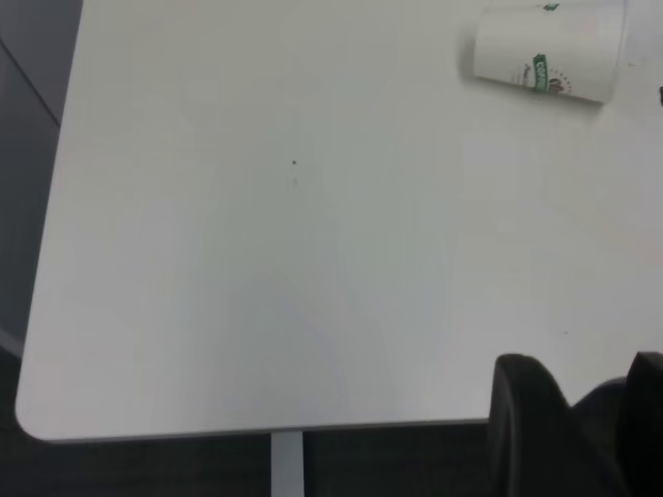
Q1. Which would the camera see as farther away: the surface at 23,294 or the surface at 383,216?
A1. the surface at 23,294

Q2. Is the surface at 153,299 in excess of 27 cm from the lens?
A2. yes

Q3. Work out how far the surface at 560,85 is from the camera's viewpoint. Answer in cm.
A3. around 55.1 cm

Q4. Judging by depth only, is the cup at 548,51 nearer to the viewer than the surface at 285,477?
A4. yes

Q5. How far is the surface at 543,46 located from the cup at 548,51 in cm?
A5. around 0.7 cm

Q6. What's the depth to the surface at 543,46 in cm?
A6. around 52.7 cm

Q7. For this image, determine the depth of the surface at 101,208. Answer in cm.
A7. around 55.5 cm

